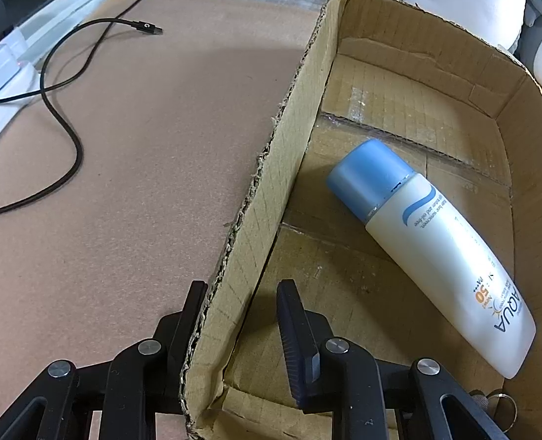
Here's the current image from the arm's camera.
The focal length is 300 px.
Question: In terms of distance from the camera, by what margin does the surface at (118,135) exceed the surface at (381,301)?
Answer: My estimate is 38 millimetres.

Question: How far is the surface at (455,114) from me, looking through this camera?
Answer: Around 197 millimetres.

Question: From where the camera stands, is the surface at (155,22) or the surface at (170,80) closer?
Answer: The surface at (170,80) is the nearer one.

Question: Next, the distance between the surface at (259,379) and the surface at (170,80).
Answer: I'd say 200 millimetres.

